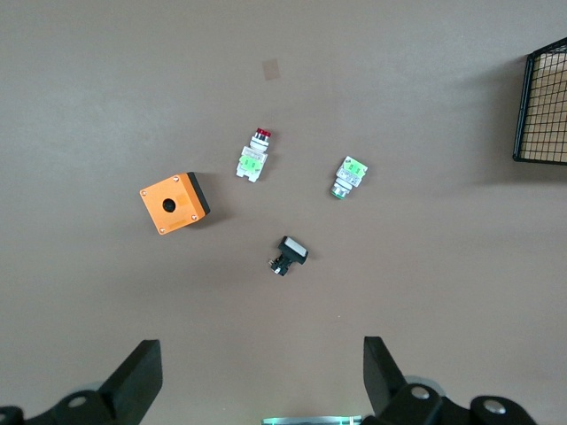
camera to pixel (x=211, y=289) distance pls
About 0.623 m.
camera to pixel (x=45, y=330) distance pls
About 0.670 m.
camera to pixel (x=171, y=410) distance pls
About 0.689 m.
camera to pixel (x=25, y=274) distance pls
About 0.646 m.
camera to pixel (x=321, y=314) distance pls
About 0.617 m.
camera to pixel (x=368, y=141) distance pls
About 0.545 m.
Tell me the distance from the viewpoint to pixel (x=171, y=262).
About 0.617 m.
